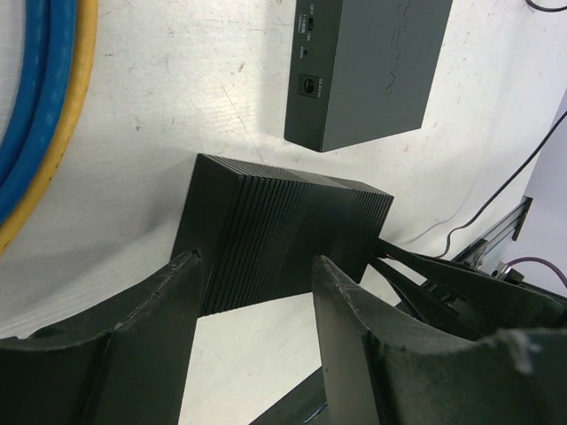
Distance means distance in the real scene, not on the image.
From the spot at pixel (312, 349) to the spot at pixel (361, 103) it is 8 in.
The estimated distance from the spot at pixel (106, 315) to the spot at pixel (3, 112) is 3 in.
Of the spot at pixel (60, 342) and the spot at pixel (312, 349), the one with the larger depth is the spot at pixel (312, 349).
Between the spot at pixel (232, 95) and the spot at pixel (361, 103), the more distant from the lens is the spot at pixel (361, 103).
The spot at pixel (3, 112) appears at a camera distance of 4 in.
Between the spot at pixel (106, 315) and the spot at pixel (29, 331), the object deeper in the scene is the spot at pixel (29, 331).
